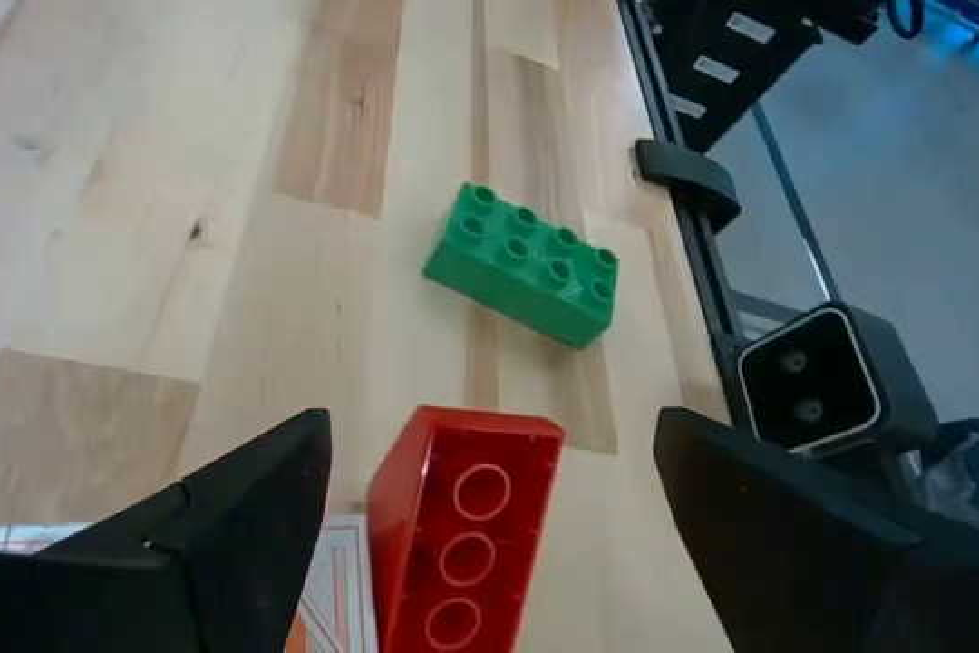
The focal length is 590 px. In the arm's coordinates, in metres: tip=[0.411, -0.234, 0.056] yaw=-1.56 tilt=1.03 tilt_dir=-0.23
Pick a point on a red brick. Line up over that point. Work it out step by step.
Red brick: pixel (463, 528)
Going straight down, the gripper lands at: (468, 469)
Error right in the image ≈ 0.003 m
Error up in the image ≈ -0.009 m
Image right, in the arm's axes = (cos(yaw), sin(yaw)) = (cos(-1.56), sin(-1.56)) = (0.011, -1.000)
Image up, in the arm's axes = (-sin(yaw), cos(yaw)) = (1.000, 0.011)
Move = error right × image right + error up × image up = 0.003 × (0.011, -1.000) + (-0.009) × (1.000, 0.011) = (-0.009, -0.003) m
New position = tip + move = (0.411, -0.234) + (-0.009, -0.003) = (0.402, -0.237) m
Length of the move = √((-0.009)² + (-0.003)²) = 0.009 m
Lined up before moving (within 0.02 m)? 0.009 < 0.02, so yes
